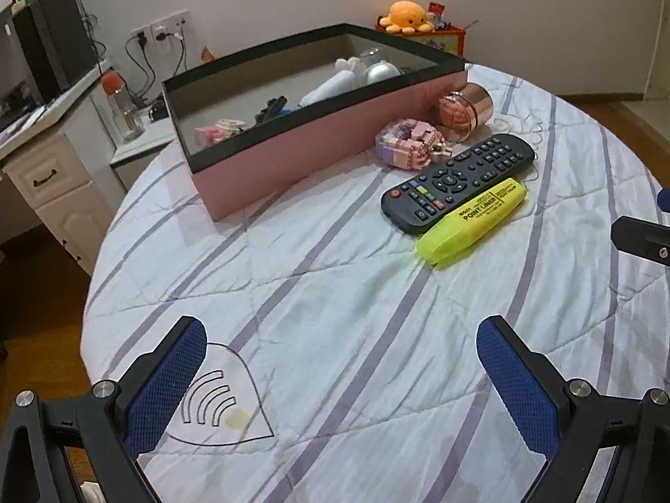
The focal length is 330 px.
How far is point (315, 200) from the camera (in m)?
0.243
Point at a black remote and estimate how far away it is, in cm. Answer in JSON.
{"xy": [458, 181], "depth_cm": 22.8}
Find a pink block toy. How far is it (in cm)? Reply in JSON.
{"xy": [411, 143], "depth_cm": 24.9}
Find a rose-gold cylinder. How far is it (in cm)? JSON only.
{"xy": [464, 108], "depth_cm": 25.4}
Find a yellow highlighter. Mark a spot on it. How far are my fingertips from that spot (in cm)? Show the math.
Where the fingertips would meet: at (336, 309), depth ≈ 13.1 cm
Yellow highlighter: at (472, 220), depth ≈ 19.8 cm
Ahead = object depth − fingertip depth = 19.8 − 13.1 = 6.7 cm
Right of the fingertips ≈ 8.7 cm
Down from the fingertips ≈ -3.7 cm
Straight-line distance = √(ahead² + right² + down²) = √(6.7² + 8.7² + (-3.7)²) = 11.6 cm
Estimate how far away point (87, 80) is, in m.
0.763
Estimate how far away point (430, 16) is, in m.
1.146
